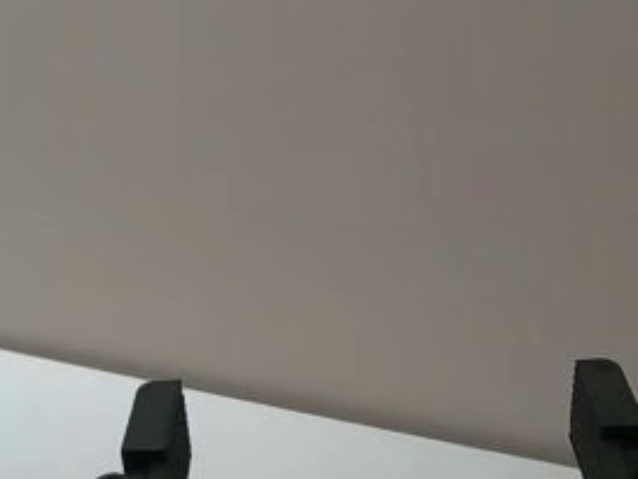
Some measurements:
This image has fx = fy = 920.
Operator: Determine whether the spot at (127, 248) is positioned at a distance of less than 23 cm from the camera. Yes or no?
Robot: No
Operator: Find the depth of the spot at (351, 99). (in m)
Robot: The depth is 0.447 m.
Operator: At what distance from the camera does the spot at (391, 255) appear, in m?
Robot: Close to 0.474 m.
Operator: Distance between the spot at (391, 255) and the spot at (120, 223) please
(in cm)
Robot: The distance is about 15.4 cm.
